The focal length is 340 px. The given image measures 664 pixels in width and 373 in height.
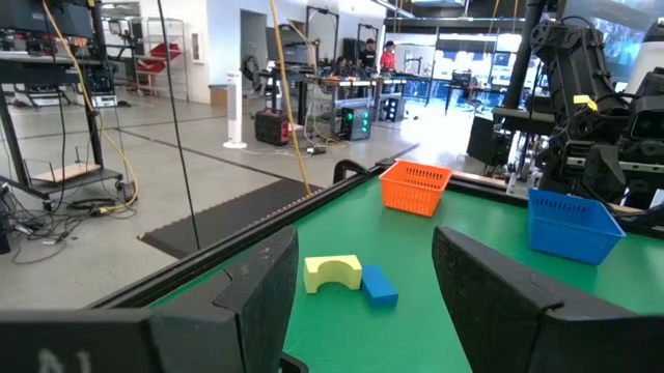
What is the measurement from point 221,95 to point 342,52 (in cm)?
214.3

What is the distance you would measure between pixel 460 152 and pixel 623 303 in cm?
356.4

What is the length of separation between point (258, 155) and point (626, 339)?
3.766m

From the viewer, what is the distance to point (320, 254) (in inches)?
17.81

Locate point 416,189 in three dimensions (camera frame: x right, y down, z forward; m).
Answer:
(0.140, -0.001, 0.577)

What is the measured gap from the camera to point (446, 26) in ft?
13.703

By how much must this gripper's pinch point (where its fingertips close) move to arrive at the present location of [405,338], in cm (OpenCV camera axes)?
(5.7, 12.3, 21.0)

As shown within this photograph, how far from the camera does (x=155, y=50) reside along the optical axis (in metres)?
4.462

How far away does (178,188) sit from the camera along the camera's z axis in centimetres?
272.6

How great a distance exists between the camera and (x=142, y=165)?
318.9 centimetres

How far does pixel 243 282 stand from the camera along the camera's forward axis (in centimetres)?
6.9

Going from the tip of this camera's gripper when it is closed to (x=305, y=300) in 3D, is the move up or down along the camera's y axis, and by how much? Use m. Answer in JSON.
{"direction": "down", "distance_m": 0.101}

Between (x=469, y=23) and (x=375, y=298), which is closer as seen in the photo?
(x=375, y=298)

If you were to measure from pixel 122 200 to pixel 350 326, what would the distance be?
2574mm

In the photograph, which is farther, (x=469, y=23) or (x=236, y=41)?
(x=236, y=41)

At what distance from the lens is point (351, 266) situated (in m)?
0.380

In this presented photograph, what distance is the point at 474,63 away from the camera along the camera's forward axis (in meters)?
4.054

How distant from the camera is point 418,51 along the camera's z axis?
4291mm

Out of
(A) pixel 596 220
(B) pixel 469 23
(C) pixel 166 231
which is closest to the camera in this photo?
(A) pixel 596 220

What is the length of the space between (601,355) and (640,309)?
1.578ft

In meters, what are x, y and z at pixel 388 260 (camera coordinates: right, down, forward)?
(0.072, 0.095, 0.451)

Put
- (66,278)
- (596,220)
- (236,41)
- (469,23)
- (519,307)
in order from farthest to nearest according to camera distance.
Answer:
(236,41), (469,23), (66,278), (596,220), (519,307)

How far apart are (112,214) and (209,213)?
617 millimetres

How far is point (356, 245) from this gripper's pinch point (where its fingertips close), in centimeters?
38.0

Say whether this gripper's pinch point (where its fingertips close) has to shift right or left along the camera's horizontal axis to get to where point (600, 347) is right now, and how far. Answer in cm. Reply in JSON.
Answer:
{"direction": "right", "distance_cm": 2.7}

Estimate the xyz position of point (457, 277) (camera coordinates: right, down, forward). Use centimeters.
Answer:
(3.3, 2.3, 9.0)

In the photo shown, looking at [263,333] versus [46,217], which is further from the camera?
[46,217]
